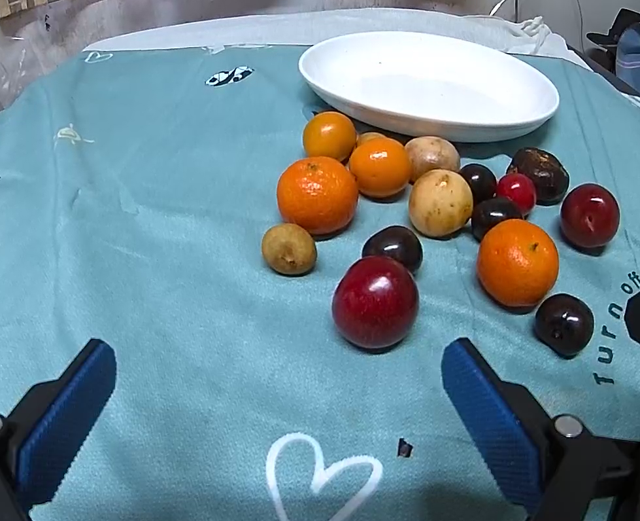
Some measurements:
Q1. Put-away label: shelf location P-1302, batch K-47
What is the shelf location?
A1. P-1302

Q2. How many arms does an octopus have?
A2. Eight

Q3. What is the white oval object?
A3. An empty plate

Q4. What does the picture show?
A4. Assorted fruits and small round produce lie on a teal cloth near an empty white dish, with two blue-padded gripper fingers in front.

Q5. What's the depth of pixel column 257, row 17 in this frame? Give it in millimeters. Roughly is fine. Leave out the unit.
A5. 601

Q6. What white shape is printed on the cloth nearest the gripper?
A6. Heart

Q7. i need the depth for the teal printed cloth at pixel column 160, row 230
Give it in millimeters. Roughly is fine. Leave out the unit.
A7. 231

